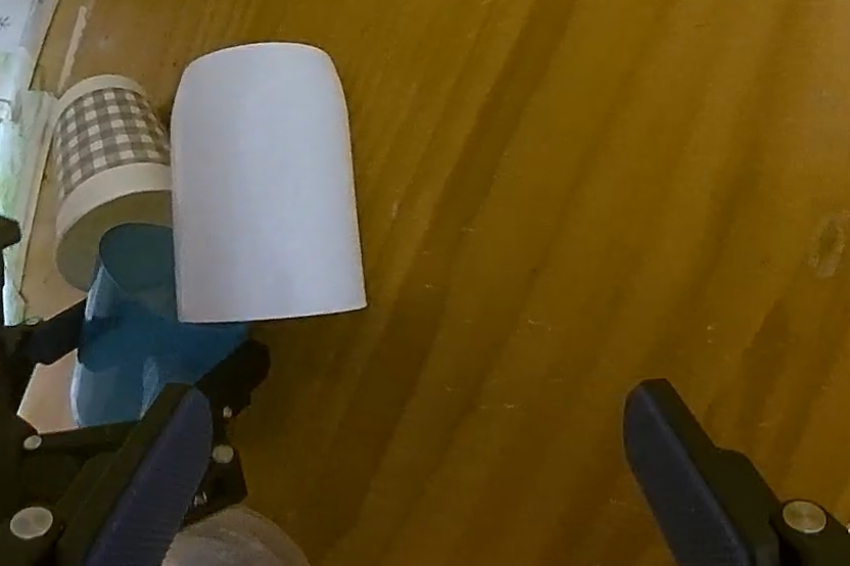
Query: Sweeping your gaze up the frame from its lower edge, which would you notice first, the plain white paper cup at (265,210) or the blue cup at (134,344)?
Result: the blue cup
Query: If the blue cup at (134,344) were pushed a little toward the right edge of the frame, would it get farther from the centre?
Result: no
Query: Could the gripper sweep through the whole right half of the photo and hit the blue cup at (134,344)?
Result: no
